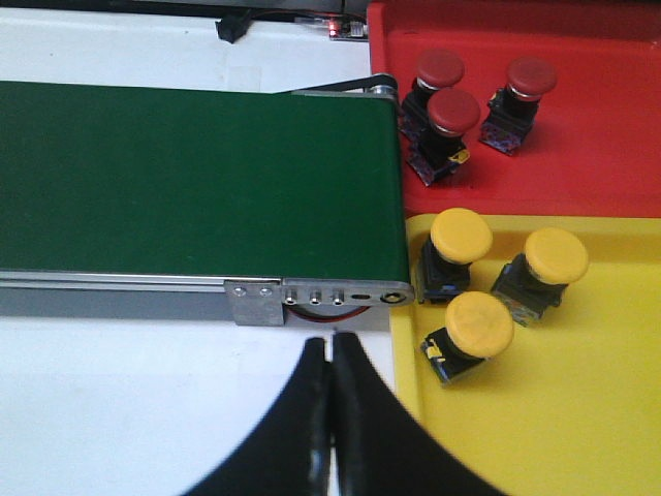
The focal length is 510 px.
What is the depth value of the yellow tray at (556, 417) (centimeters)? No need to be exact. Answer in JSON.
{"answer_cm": 33}

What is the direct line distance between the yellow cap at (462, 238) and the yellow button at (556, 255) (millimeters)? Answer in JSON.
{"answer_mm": 56}

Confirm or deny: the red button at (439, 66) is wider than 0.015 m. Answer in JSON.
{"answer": true}

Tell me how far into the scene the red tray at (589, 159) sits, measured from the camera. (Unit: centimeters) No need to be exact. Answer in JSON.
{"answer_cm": 44}

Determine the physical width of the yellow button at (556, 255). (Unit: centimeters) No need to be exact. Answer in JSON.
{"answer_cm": 4}

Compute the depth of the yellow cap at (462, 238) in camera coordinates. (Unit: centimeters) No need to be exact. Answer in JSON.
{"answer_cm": 31}

